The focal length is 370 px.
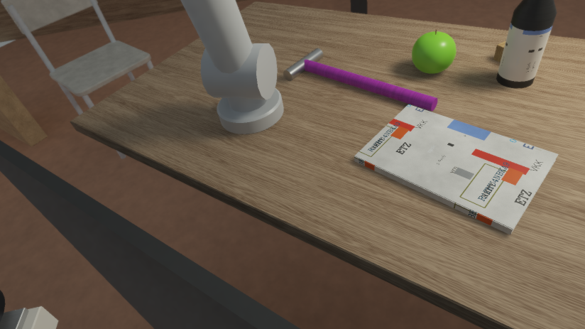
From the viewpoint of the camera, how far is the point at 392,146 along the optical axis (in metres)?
0.615

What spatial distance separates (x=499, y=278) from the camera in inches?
17.41

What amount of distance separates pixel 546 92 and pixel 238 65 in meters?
0.553

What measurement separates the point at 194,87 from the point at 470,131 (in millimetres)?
596

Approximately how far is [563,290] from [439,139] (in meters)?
0.271

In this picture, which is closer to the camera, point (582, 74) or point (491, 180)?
point (491, 180)

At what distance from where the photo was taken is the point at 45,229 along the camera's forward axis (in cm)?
184.6

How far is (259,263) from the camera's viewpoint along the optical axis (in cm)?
152.7

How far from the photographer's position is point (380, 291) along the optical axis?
1363 millimetres

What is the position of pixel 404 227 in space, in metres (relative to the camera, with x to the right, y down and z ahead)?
(0.154, 0.087, 0.512)

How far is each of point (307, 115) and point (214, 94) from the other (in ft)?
0.599

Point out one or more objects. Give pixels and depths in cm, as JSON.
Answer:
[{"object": "hammer", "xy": [358, 81], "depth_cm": 75.4}, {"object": "book", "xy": [459, 165], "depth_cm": 56.3}]

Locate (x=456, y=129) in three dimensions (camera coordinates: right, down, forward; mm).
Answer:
(273, -58, 621)

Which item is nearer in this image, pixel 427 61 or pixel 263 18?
pixel 427 61

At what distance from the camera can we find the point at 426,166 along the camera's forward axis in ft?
1.874

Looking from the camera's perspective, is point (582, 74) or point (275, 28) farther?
point (275, 28)

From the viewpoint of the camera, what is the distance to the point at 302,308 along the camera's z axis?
1.363 m

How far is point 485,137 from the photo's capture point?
0.598 meters
